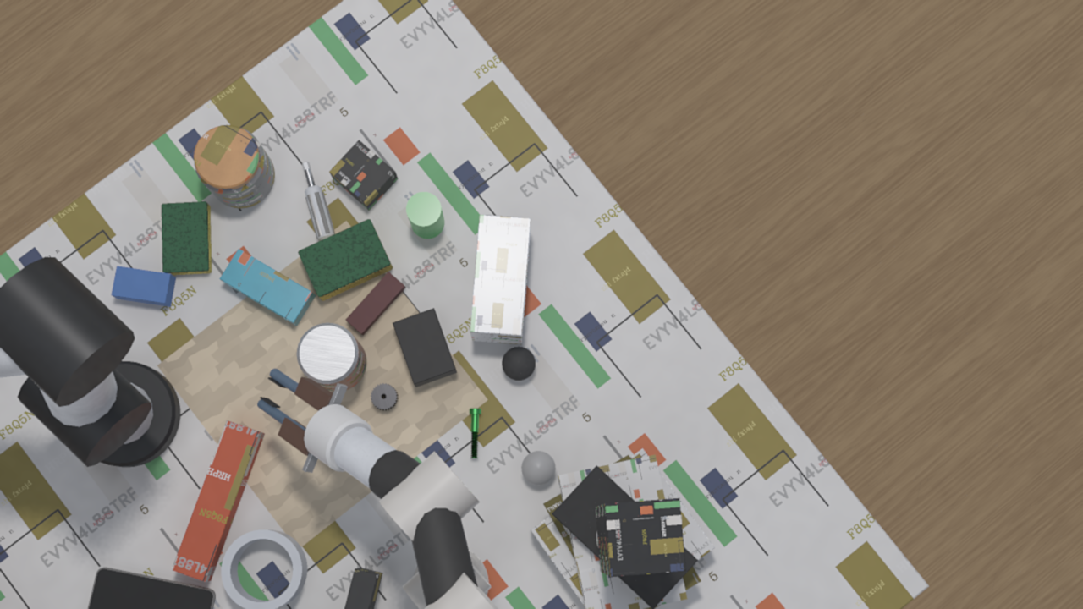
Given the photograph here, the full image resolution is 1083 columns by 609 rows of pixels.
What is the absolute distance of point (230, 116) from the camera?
199.9cm

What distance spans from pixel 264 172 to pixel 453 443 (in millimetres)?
412

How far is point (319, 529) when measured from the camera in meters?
1.922

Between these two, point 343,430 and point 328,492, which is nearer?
point 343,430

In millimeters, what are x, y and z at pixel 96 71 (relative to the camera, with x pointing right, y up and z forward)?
(-851, 445, 2946)

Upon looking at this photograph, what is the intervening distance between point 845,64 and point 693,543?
54.61 inches

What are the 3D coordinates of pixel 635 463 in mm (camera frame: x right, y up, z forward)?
(113, -189, 1842)

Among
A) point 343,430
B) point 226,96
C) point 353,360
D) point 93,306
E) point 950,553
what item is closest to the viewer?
point 93,306

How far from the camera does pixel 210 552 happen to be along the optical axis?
1879 mm

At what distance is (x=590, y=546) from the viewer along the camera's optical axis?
180.7cm

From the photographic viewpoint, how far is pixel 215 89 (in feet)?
9.658

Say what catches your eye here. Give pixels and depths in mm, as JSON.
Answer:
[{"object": "ball", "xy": [519, 363], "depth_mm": 1913}, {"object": "box", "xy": [267, 287], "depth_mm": 1933}]

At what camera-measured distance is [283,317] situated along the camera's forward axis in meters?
1.950

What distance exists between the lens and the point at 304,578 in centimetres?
189.5

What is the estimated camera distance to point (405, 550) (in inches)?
75.58

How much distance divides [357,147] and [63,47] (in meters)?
1.246

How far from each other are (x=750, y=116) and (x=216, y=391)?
1.371 m

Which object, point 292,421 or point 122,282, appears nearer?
point 292,421
